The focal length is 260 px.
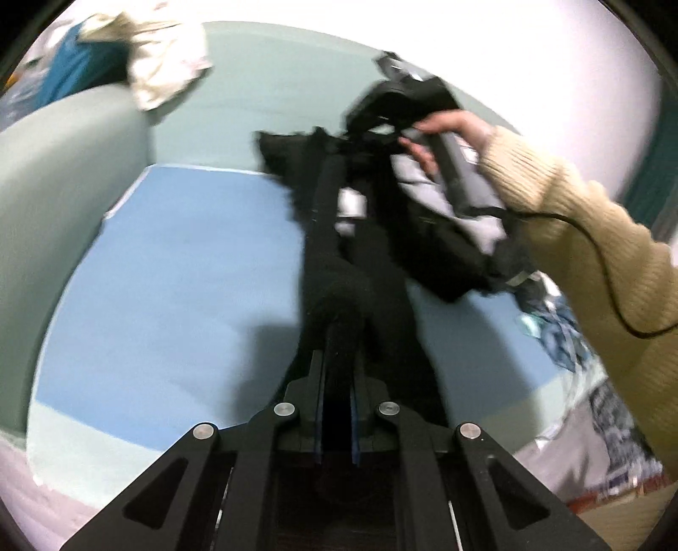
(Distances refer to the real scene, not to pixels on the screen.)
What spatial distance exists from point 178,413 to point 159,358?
6.3 centimetres

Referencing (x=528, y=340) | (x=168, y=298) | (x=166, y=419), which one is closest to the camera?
(x=166, y=419)

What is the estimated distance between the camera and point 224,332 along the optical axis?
26.5 cm

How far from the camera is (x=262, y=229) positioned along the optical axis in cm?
39.0

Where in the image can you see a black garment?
[351, 292]

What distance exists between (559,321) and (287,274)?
54.7 cm

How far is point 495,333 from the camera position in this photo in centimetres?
40.2

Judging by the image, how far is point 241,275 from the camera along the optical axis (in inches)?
12.70

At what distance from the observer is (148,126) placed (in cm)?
36.6

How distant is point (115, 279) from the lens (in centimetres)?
25.0

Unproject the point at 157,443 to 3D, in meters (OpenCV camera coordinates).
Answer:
(-0.164, 0.141, 0.163)

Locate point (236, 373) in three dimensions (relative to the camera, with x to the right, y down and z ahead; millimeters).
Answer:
(-102, 86, 240)

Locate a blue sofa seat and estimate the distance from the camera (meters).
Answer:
(178, 271), 0.295 meters

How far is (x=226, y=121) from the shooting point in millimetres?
440

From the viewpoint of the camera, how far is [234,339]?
26.4cm

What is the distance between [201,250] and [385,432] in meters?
0.343

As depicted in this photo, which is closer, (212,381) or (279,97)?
(212,381)

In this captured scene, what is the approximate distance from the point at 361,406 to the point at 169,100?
0.622m

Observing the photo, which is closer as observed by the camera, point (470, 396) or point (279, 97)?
point (470, 396)
